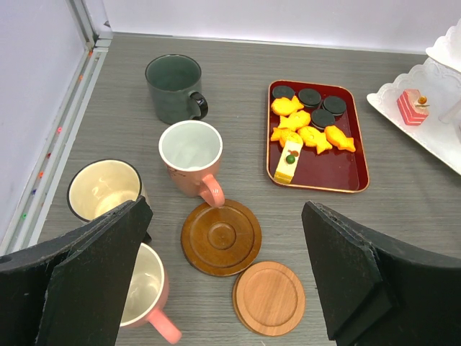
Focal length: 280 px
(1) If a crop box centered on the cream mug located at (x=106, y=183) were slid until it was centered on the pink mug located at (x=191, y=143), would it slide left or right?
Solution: right
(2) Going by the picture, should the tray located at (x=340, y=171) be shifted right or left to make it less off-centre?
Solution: left
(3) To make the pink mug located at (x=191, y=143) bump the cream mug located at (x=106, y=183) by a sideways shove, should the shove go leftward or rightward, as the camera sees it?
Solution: leftward
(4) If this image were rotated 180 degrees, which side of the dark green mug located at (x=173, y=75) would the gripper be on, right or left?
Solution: left
